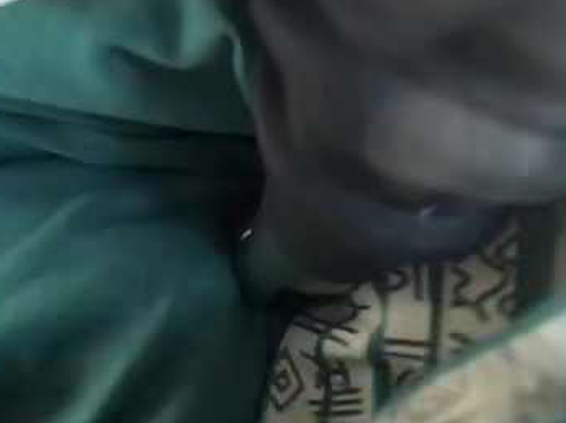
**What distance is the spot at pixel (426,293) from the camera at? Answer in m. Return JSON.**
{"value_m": 0.078}

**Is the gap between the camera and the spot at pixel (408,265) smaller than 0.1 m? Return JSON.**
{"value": true}

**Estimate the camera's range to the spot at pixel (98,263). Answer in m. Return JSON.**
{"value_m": 0.078}

